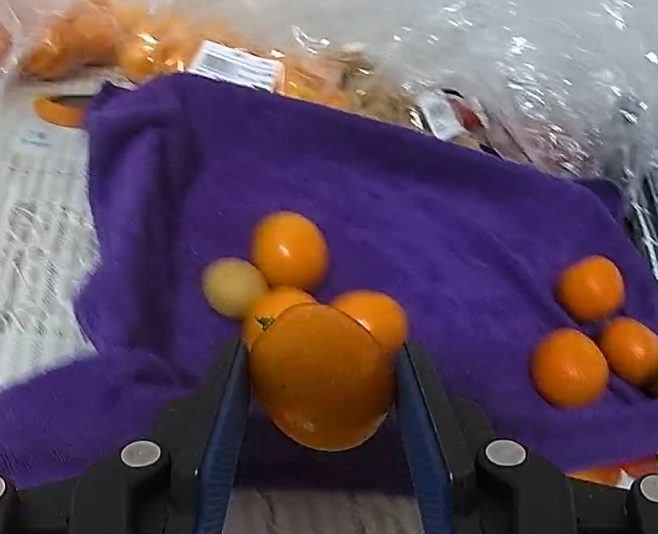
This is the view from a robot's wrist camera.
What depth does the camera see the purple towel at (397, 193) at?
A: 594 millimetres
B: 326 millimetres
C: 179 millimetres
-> B: 326 millimetres
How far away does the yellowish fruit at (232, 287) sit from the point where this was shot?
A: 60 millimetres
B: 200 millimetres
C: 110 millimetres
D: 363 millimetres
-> B: 200 millimetres
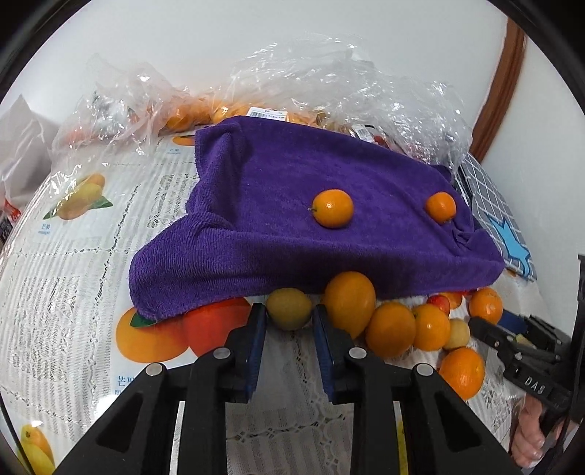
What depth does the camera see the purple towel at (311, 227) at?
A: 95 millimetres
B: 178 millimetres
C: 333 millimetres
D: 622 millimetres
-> B: 178 millimetres
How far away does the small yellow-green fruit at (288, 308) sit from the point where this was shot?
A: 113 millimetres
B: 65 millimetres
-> A: 113 millimetres
